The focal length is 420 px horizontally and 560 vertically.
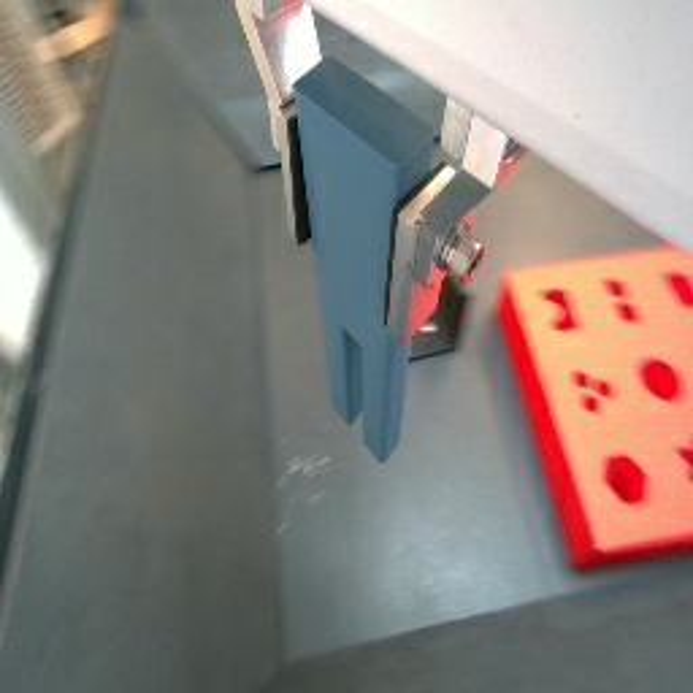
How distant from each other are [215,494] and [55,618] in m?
0.133

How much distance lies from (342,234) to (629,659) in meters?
0.326

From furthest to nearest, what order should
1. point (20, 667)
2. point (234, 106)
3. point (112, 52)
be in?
point (234, 106) > point (112, 52) > point (20, 667)

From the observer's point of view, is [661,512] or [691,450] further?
[691,450]

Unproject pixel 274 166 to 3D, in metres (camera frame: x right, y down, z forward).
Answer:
(-0.097, -0.204, 0.639)

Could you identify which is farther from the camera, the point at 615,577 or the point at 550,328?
the point at 550,328

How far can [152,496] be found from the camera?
1.096 feet

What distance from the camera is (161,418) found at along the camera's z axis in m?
0.366

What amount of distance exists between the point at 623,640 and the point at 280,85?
372 millimetres

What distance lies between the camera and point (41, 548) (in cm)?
27.2

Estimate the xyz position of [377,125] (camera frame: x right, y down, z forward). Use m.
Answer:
(0.010, -0.043, 0.109)

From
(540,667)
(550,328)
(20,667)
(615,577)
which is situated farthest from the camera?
(550,328)

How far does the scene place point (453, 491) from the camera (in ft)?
1.367

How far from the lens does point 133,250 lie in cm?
42.2

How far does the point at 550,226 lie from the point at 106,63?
0.590 meters

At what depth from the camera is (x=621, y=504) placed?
13.93 inches

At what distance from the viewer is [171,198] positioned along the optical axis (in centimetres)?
49.0

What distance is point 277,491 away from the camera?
16.75 inches

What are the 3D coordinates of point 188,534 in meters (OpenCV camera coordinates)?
(-0.122, 0.115, 0.341)

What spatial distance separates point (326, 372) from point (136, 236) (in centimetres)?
22.6

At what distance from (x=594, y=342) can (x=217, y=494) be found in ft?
1.256

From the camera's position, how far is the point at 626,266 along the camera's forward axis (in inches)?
18.32

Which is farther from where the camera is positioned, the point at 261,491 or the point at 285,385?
the point at 285,385
